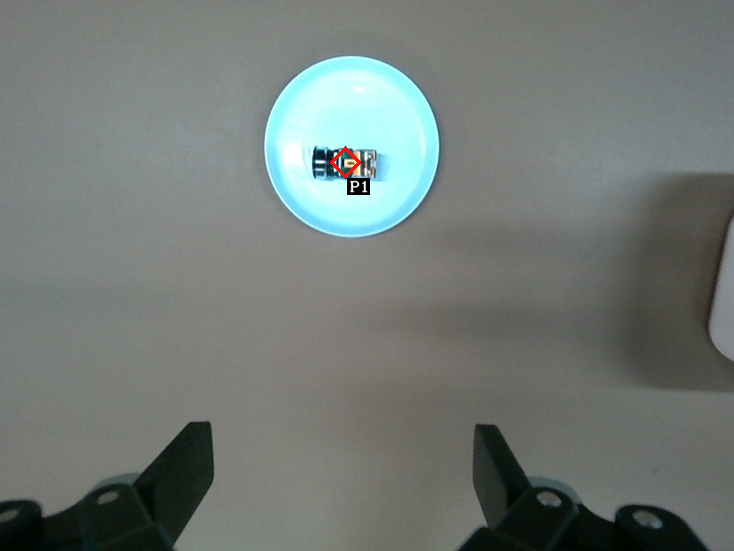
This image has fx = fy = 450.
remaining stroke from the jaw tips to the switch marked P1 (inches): 12
